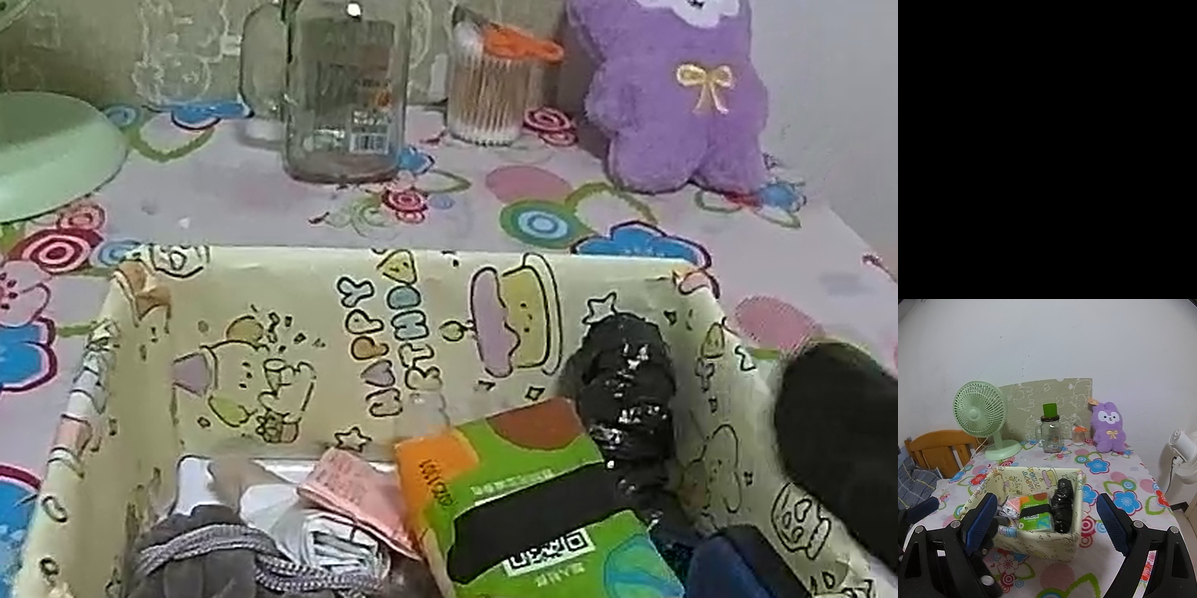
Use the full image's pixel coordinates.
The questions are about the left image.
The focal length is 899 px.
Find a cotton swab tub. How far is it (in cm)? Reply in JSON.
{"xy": [494, 86], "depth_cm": 58.8}
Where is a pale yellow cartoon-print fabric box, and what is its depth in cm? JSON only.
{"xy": [78, 411], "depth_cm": 21.9}
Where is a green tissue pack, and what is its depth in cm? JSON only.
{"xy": [531, 513], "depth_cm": 21.5}
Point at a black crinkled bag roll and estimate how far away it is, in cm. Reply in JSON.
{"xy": [624, 399], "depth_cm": 25.6}
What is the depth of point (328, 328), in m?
0.294
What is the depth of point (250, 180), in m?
0.555
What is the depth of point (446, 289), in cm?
29.1
